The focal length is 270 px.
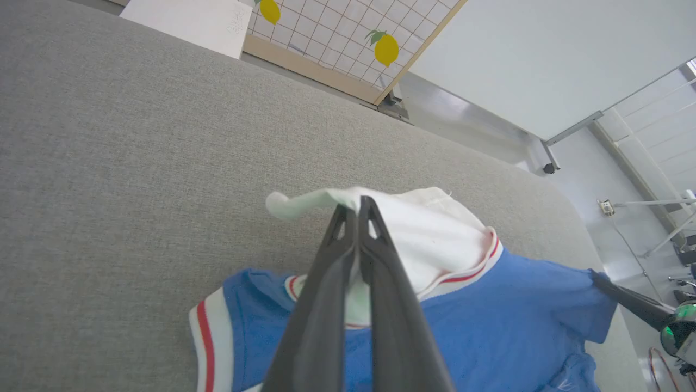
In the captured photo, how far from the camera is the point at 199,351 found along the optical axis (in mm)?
151

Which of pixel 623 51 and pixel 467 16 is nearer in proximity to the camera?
pixel 467 16

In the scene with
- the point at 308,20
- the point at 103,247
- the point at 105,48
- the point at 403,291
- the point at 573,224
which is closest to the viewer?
the point at 403,291

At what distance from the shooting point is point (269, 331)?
0.163 metres

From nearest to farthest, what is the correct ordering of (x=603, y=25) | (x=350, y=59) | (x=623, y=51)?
(x=350, y=59) < (x=603, y=25) < (x=623, y=51)

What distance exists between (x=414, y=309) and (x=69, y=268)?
0.192m

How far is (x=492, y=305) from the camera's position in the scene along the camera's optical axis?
28.3cm

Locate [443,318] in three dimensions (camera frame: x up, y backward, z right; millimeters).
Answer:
(-130, -255, 94)

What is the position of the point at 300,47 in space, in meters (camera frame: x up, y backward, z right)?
(0.408, -0.781, -0.136)

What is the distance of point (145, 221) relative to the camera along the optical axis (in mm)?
171

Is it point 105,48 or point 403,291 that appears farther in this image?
point 105,48

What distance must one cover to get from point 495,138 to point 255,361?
4.933ft

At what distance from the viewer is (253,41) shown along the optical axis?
2.485 ft

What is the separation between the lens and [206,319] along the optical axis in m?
0.157

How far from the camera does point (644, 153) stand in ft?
6.682

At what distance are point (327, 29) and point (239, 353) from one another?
78.9 cm

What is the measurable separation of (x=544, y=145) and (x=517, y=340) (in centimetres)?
169.4

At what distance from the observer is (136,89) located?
8.32 inches

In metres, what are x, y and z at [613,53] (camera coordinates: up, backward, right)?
(0.548, -1.043, 1.105)

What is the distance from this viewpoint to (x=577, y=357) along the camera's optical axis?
12.28 inches

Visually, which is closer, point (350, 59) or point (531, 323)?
point (531, 323)

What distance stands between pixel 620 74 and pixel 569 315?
1422 millimetres

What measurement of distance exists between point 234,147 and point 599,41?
1439 mm
